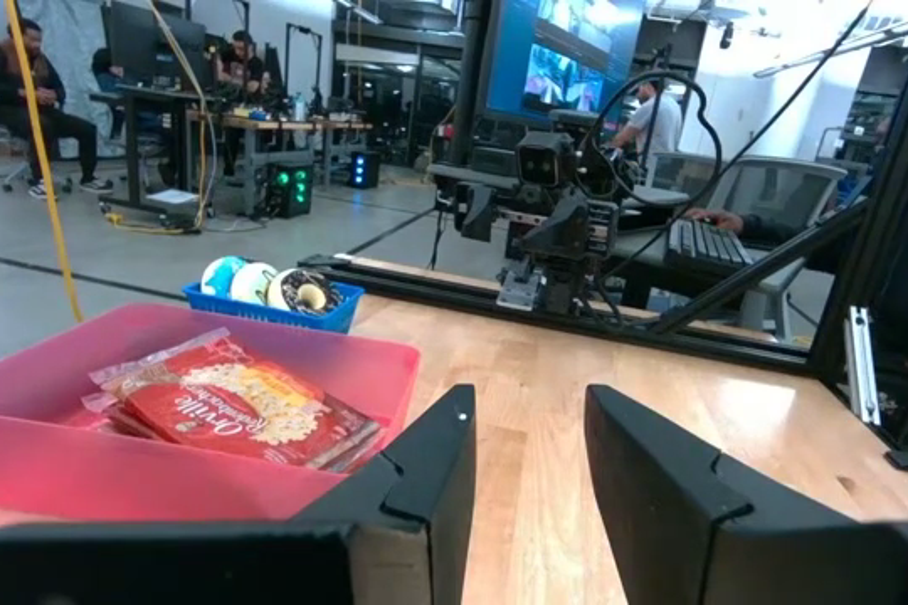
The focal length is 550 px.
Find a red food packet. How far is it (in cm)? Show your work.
Position in the image: (217, 400)
Edges: (124, 375), (376, 424)
Size in the image = sqrt((376 - 124)**2 + (424 - 375)**2) = 257 px
Real size ~ 18.0 cm
Distance = focal length * real size / size in the image = 550 * 18.0 / 257 = 38.5 cm
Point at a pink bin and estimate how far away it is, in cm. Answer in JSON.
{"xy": [42, 468], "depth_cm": 29.3}
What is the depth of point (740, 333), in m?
0.795
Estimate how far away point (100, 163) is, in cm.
456.1
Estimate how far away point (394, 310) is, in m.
0.729
